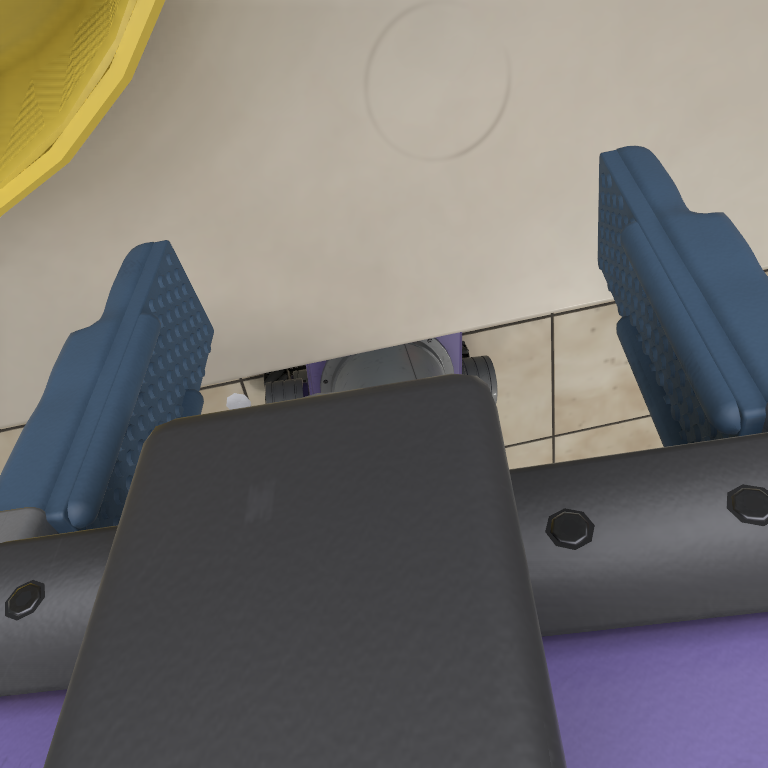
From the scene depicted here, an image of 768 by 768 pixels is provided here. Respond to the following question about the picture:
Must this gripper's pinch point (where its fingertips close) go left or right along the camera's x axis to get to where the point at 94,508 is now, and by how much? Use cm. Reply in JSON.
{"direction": "left", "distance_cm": 4.5}

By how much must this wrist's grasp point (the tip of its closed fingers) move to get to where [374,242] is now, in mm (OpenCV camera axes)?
(-6, -47, 216)

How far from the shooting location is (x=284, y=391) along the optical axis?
1.069m

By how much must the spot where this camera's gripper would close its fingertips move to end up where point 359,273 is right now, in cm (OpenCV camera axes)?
(-1.5, -3.2, 22.5)

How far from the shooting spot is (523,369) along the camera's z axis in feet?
4.928

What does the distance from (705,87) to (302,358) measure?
26.4cm

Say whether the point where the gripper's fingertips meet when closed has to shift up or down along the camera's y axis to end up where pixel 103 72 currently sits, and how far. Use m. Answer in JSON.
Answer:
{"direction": "up", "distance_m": 0.058}

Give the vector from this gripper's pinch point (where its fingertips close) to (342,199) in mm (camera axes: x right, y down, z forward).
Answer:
(-23, -67, 200)

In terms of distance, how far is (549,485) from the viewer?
72 millimetres

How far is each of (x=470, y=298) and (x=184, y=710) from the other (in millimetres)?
371

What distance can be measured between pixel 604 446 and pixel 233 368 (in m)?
1.428

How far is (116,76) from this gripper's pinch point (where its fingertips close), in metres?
0.104

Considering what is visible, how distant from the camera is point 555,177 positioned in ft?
1.200

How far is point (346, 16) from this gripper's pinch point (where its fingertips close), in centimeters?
20.7

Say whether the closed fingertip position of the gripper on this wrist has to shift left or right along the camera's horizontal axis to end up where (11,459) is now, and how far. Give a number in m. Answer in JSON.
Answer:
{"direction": "left", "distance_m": 0.061}

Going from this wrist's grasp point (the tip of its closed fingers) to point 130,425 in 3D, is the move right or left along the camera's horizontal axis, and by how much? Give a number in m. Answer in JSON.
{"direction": "left", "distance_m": 0.047}

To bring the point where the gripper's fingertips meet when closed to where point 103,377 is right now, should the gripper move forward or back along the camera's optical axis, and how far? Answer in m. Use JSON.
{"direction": "back", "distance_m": 0.035}

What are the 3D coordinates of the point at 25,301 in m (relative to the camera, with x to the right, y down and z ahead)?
(-0.193, -0.044, 0.361)

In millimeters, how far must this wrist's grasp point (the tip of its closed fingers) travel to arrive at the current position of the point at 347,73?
205

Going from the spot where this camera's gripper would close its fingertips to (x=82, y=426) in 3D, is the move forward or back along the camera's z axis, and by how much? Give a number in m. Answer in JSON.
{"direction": "back", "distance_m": 0.044}
